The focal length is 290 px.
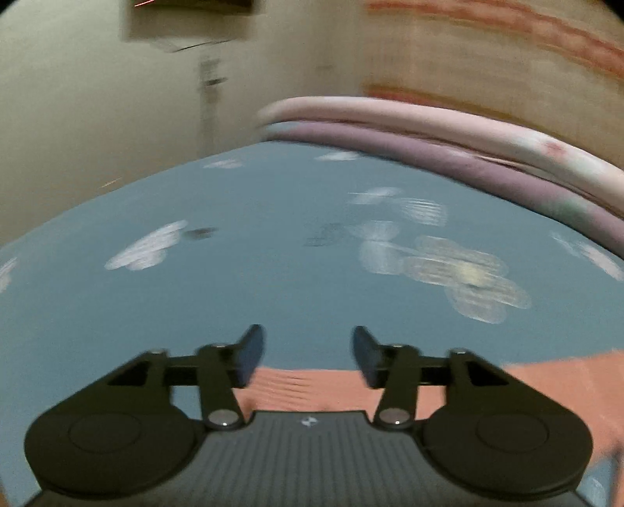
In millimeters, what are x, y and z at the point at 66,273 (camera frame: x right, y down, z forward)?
(-334, 15, 298)

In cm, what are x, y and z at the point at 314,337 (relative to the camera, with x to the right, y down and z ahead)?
(0.4, 6.7, 25.6)

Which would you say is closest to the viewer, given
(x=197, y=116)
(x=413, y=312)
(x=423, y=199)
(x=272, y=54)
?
(x=413, y=312)

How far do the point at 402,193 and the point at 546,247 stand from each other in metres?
0.330

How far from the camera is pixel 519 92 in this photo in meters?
1.412

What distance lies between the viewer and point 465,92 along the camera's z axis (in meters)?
1.651

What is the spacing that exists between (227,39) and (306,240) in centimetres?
146.6

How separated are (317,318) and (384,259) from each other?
140 mm

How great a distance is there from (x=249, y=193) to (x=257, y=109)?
135.2 cm

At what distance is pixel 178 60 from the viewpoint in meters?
1.020

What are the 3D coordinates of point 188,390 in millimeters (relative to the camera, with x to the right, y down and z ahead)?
(-95, 101, 200)

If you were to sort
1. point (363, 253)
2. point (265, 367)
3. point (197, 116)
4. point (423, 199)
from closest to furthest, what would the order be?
point (265, 367) < point (363, 253) < point (423, 199) < point (197, 116)

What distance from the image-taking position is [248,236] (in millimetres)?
394

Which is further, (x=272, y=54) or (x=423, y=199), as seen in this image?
(x=272, y=54)

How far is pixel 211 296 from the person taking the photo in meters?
0.291

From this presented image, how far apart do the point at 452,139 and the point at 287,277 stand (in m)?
0.663

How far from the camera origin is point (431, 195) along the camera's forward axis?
582 millimetres

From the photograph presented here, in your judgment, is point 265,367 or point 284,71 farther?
point 284,71

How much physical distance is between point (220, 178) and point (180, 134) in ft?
2.896

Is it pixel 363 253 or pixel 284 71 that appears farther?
pixel 284 71

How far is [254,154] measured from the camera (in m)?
0.758

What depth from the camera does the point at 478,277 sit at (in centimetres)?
34.5

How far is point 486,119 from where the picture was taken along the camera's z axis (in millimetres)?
627
